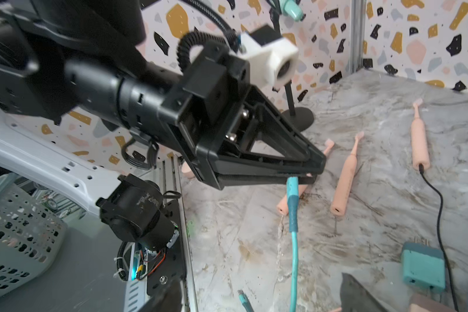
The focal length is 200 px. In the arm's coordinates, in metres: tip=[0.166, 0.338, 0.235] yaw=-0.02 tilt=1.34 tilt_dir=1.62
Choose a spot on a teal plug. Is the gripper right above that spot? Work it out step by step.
Teal plug: at (422, 259)
Going straight down, the gripper lands: below the image
Gap right in the image ≈ 0.157 m
Gap up in the image ≈ 0.086 m
Image right, in the arm's axes = (cos(yaw), sin(yaw)) = (cos(-0.02), sin(-0.02)) = (1.000, -0.020)
Image up, in the arm's axes = (-sin(yaw), cos(yaw)) = (0.020, 1.000)
Move = gap right · image right + gap up · image up = 0.157 · (1.000, -0.020) + 0.086 · (0.020, 1.000) = (0.159, 0.083) m
Target = tip + move = (0.166, 0.338) + (0.159, 0.083) = (0.325, 0.421) m
Distance to move = √(0.159² + 0.083²) = 0.179 m
Lined up (within 0.02 m)? 0.179 ≥ 0.02, so no
